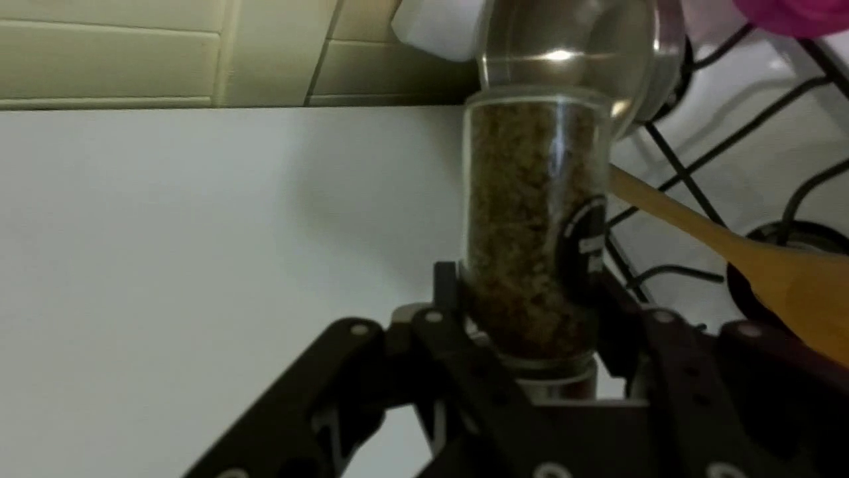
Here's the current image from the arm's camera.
(1) The dark label at (579, 254), length end to end? Use centimeters. A rough figure will do.
Solution: It's about 3 cm long.
(2) More than 3 cm wide: is that true of the Dill Weed jar at (534, 128)?
Solution: yes
(3) What's the physical length of the Dill Weed jar at (534, 128)? Use centimeters. A rough figure will do.
Solution: About 8 cm, I think.
